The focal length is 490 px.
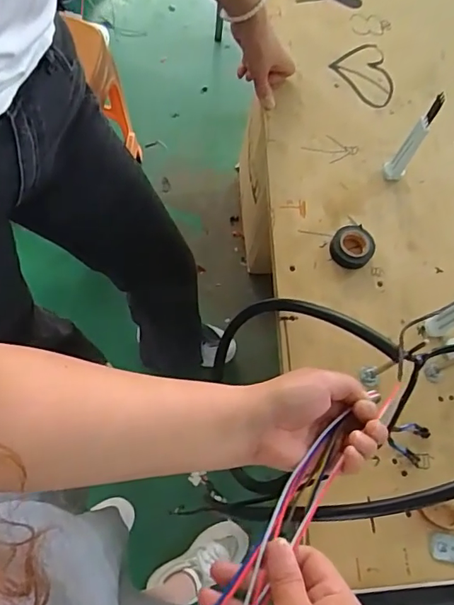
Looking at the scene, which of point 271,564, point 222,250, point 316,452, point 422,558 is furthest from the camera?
point 222,250

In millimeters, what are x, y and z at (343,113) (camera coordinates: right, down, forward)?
(168, -271, 713)

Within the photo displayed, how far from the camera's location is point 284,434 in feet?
1.139

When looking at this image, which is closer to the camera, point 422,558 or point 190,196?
point 422,558

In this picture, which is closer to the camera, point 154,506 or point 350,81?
point 350,81

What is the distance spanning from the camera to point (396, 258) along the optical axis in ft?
2.088

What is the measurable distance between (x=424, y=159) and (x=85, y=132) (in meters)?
0.458

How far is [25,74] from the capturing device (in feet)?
1.414

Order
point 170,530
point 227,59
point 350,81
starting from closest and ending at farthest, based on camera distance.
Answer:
point 350,81 < point 170,530 < point 227,59

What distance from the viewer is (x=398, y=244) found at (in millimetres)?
645

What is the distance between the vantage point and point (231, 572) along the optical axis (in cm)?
31.5

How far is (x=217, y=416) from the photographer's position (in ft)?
1.096

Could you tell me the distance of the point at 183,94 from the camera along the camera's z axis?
1.590m

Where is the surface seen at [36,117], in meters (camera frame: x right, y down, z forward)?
(-0.183, -0.178, 0.474)

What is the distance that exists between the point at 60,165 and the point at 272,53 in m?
0.321

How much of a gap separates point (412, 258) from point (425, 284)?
0.135 ft

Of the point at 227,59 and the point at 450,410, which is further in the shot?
the point at 227,59

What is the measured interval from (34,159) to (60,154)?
0.556 feet

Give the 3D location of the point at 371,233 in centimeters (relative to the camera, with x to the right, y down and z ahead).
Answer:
(18.3, -8.8, 62.8)

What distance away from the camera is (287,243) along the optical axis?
2.039 feet

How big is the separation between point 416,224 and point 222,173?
0.903 metres

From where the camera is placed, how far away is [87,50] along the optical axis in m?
1.109

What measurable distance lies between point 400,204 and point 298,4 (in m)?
0.370
